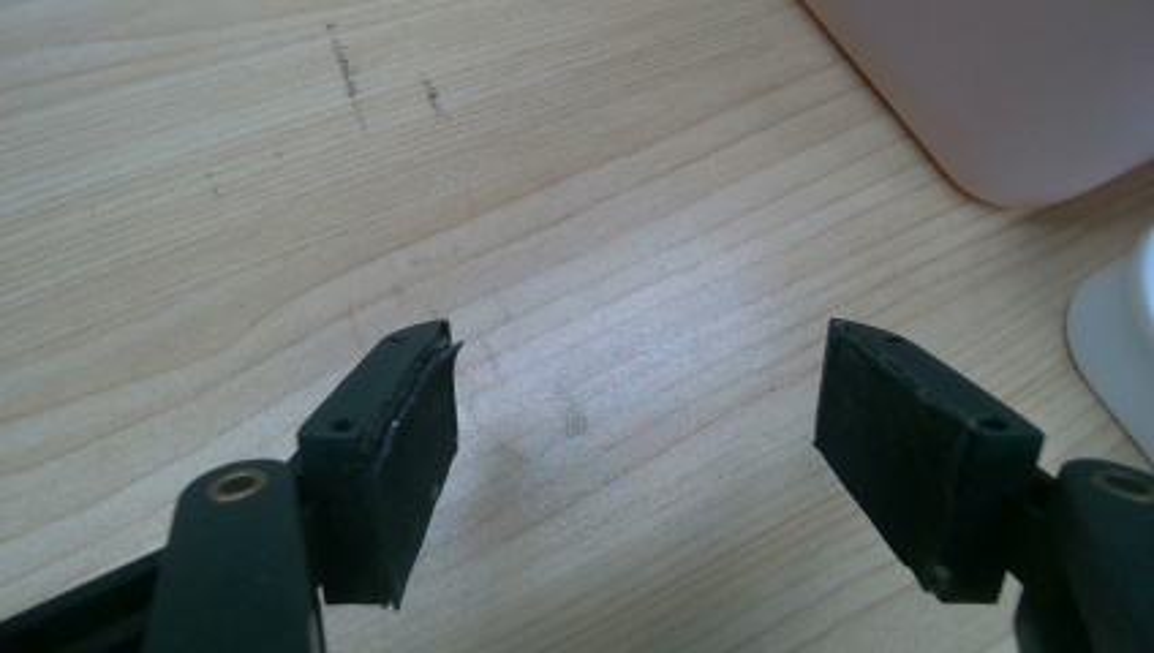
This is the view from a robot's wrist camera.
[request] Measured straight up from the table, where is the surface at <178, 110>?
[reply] 0.0 inches
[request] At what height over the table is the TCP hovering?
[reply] 1.1 inches
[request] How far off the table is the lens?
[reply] 5.4 inches
